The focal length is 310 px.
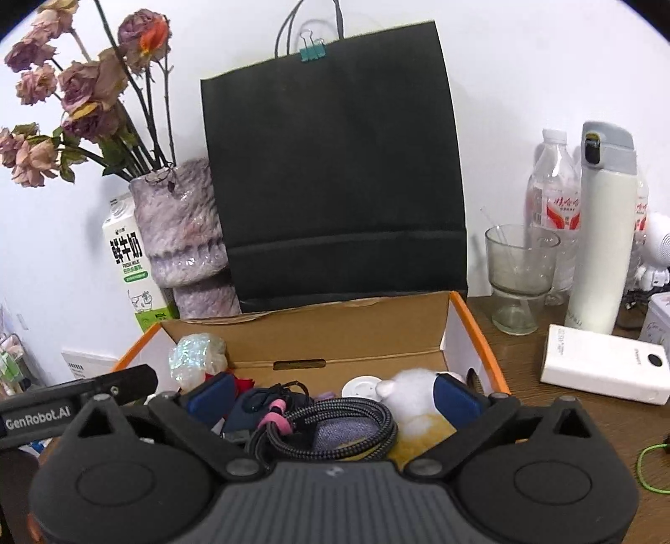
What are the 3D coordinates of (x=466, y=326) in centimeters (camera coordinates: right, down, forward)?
(10.5, 2.0, 23.7)

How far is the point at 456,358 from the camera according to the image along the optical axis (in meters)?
0.258

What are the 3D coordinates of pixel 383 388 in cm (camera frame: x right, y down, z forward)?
(3.4, 6.3, 21.9)

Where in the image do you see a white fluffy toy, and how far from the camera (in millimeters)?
(413,397), 197 millimeters

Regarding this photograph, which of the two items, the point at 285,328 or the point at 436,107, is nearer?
the point at 436,107

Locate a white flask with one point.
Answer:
(603, 234)

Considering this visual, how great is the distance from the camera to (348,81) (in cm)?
23.4

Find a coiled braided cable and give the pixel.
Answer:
[335,426]

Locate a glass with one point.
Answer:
(519, 275)

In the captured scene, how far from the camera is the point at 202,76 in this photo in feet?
1.083

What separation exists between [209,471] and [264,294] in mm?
302

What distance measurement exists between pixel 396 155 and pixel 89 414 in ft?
0.914

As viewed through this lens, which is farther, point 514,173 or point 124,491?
point 514,173

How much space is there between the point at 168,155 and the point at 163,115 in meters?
0.125

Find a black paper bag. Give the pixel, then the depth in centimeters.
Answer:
[335,167], 27.5 centimeters

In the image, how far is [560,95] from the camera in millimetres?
254

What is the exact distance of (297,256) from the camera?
32.2 centimetres

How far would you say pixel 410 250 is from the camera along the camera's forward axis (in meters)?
0.291

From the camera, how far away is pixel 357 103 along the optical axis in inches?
9.51

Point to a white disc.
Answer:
(359, 386)

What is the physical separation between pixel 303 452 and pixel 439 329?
19.3 centimetres

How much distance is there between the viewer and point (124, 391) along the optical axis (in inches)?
5.47

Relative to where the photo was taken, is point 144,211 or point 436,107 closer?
point 436,107
